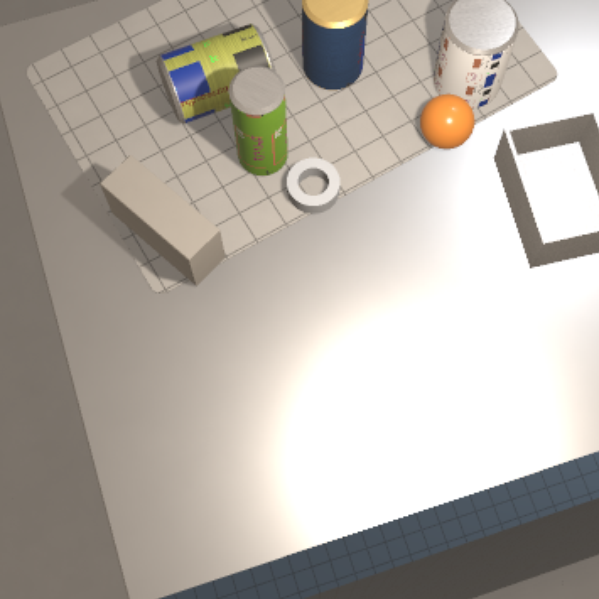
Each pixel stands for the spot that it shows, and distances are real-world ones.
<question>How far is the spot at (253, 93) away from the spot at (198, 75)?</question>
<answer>approximately 106 millimetres</answer>
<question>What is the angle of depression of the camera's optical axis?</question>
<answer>approximately 70°</answer>
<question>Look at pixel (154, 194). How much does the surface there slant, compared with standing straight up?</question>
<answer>approximately 90°</answer>
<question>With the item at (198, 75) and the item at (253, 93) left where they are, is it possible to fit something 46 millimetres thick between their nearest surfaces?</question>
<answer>no</answer>
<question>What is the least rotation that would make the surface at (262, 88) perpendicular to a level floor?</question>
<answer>approximately 90°</answer>
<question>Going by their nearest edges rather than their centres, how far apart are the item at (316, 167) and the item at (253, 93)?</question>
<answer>approximately 13 millimetres</answer>
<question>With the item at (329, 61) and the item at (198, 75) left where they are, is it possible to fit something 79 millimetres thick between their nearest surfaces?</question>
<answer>no</answer>
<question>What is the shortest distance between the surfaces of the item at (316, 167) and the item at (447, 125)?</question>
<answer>approximately 98 millimetres</answer>
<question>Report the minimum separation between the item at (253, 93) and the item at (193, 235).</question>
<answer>approximately 85 millimetres</answer>
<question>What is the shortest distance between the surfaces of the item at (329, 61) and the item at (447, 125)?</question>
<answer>approximately 84 millimetres</answer>
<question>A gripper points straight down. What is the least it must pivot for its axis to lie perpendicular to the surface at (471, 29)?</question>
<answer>approximately 0°</answer>
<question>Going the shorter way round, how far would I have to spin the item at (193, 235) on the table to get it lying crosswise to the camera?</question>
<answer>approximately 42°</answer>
